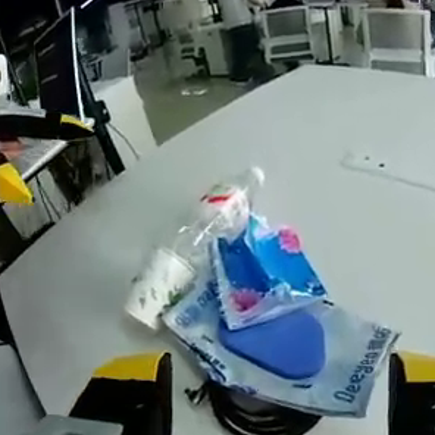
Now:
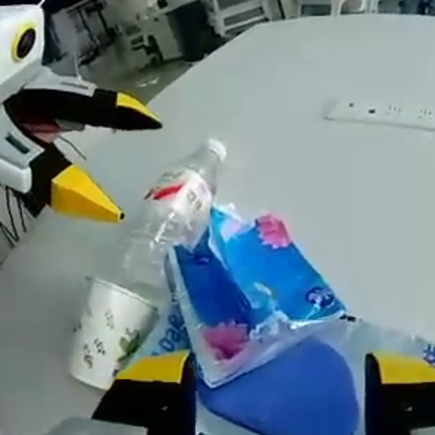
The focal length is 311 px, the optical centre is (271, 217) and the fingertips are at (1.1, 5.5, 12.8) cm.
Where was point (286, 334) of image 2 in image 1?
[287, 301]
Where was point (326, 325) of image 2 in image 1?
[313, 302]
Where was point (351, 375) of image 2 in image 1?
[324, 336]
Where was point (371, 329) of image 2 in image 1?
[343, 313]
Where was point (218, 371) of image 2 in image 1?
[237, 317]
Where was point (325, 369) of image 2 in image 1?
[308, 330]
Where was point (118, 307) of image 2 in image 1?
[173, 269]
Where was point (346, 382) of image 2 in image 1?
[320, 340]
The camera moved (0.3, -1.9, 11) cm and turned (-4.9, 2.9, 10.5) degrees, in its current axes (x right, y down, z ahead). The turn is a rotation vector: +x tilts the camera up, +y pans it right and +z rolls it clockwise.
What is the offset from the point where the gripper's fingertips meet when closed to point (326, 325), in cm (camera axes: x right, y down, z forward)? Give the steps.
In image 1: (313, 302)
Lens distortion: small
Corrected for the turn = (313, 302) rotated by (4.9, -2.9, -10.5) degrees = (309, 266)
Parallax in y = 266 − 325 = -59 px
Pixels from centre = 266 − 217 = 49 px
Depth = (focal length × move down − pixels from centre × move ahead) ÷ parallax = (311 × (-1.9) − 49 × 11) ÷ (-59) = (-590.9 − 539) ÷ (-59) = -1129.9 ÷ (-59) = 19.2 cm
Right of the camera ≈ 3.7 cm
Down from the camera ≈ 7.0 cm
Offset = (right, down, depth) − fingertips = (3.7, 7.0, 19.2) − (1.1, 5.5, 12.8) = (2.6, 1.5, 6.4) cm
Between the fingers? no
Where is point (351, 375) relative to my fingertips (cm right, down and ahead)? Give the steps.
In image 1: (324, 336)
Lens distortion: too large to triangulate
Estimated depth ≈ 16.2 cm
Right of the camera ≈ 4.8 cm
Down from the camera ≈ 9.3 cm
Offset = (right, down, depth) − fingertips = (4.8, 9.3, 16.2) − (1.1, 5.5, 12.8) = (3.7, 3.8, 3.4) cm
Between the fingers? no
